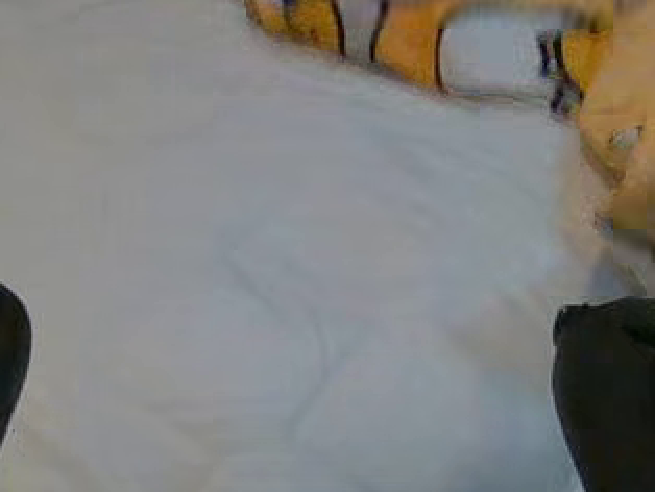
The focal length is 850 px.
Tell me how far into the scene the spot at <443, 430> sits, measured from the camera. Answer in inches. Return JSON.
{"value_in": 16.4}
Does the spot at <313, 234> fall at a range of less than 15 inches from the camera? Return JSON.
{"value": false}
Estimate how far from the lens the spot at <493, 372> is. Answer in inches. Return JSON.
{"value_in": 17.3}
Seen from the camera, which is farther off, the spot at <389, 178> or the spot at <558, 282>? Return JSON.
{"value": "spot at <389, 178>"}
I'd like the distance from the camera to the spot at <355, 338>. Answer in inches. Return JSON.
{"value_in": 17.6}
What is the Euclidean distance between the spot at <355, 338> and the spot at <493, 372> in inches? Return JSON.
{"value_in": 2.8}
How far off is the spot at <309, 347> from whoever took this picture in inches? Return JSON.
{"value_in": 17.3}
